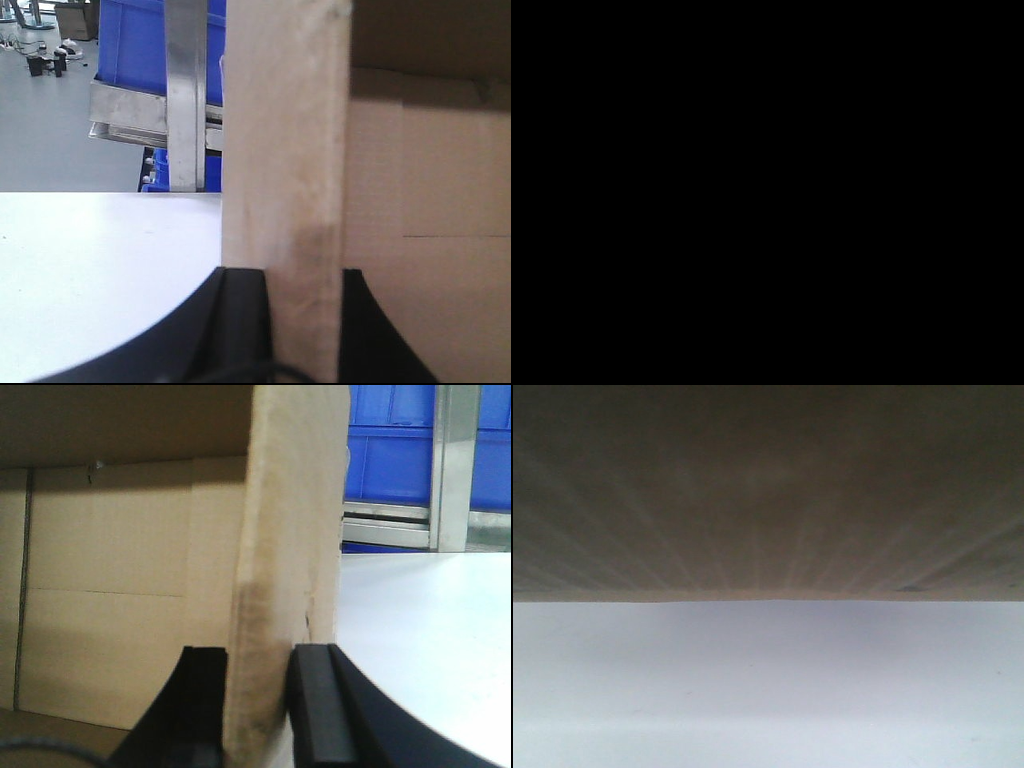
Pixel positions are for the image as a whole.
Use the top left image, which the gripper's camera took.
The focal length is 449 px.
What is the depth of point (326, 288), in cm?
7.8
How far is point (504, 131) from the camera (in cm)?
37.5
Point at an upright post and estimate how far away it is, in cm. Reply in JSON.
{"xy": [186, 89], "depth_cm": 76.5}
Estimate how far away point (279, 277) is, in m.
0.096
